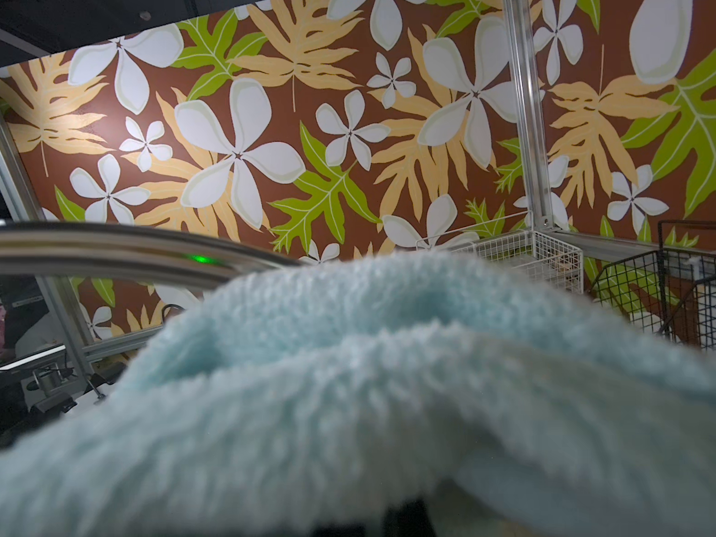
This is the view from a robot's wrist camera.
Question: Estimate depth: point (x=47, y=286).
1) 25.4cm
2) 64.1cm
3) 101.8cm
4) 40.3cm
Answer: 2)

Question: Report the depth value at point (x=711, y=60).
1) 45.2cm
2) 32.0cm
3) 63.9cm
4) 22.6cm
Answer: 2)

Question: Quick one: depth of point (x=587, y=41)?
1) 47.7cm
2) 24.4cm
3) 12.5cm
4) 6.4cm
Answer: 1)

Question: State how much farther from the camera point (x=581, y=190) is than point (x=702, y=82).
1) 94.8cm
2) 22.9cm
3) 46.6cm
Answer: 2)

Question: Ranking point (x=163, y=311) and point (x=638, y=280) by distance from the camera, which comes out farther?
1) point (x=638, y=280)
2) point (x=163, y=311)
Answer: 2)

